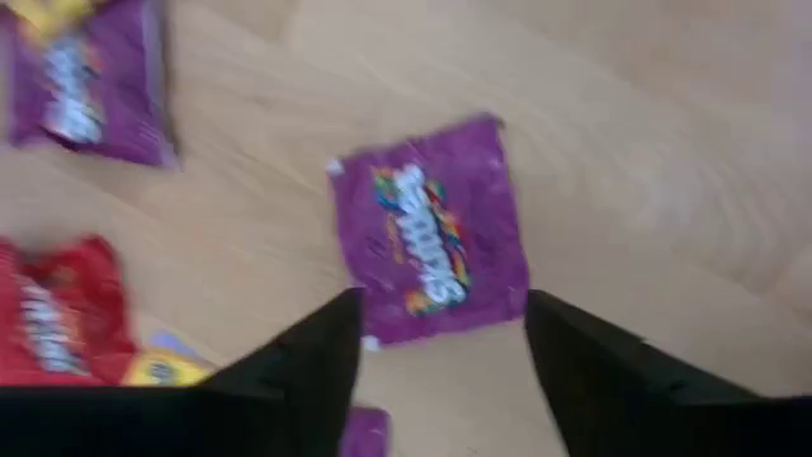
After turning the image 90 degrees clockwise, is the red packet at (57, 316) below or above the purple packet at (432, 248)?
1: above
2: below
-> 1
To pass between the red packet at (57, 316) and the purple packet at (432, 248) without going around either, which side of the red packet at (57, 316) should the fingers skim past, right or left?
1: left
2: right
-> 2
